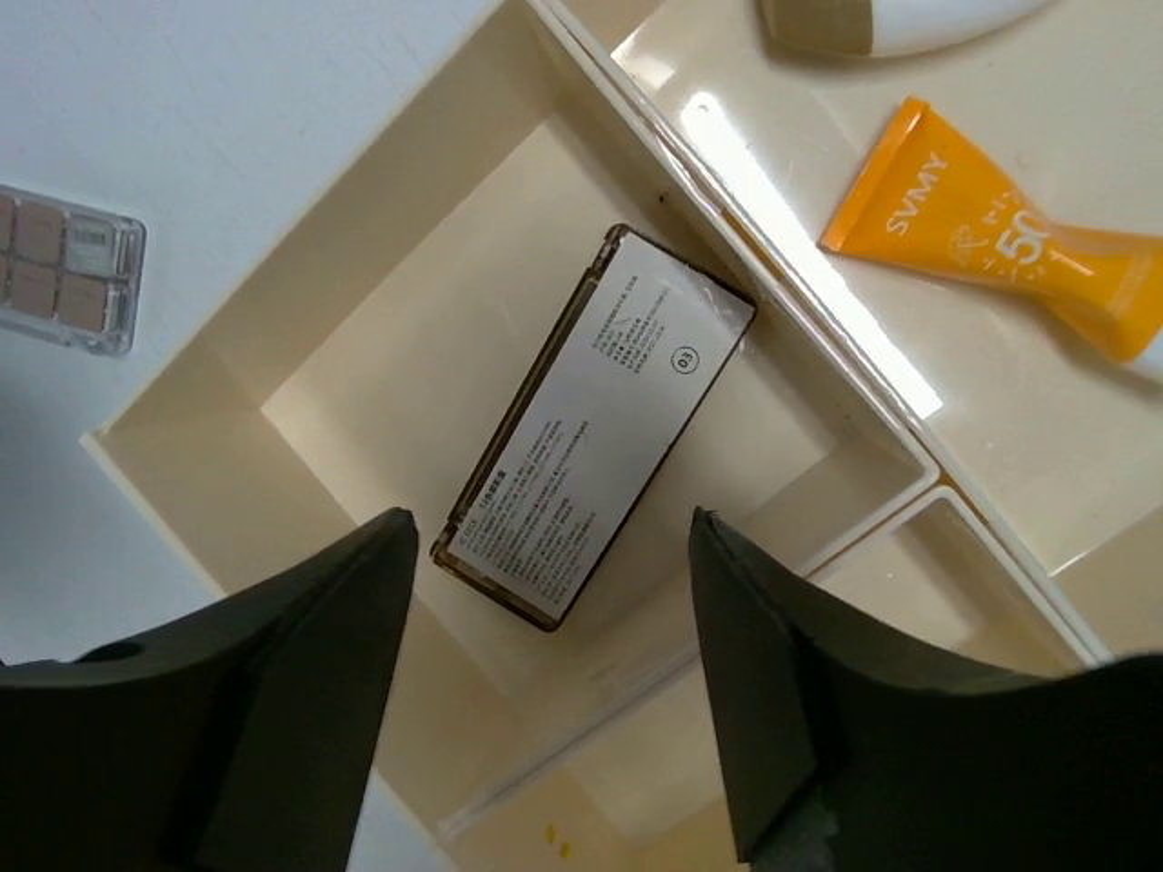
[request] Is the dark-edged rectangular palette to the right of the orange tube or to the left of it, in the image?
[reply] left
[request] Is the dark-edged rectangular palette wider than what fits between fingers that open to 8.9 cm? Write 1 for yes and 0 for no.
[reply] 0
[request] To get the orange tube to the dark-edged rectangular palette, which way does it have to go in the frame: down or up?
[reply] down
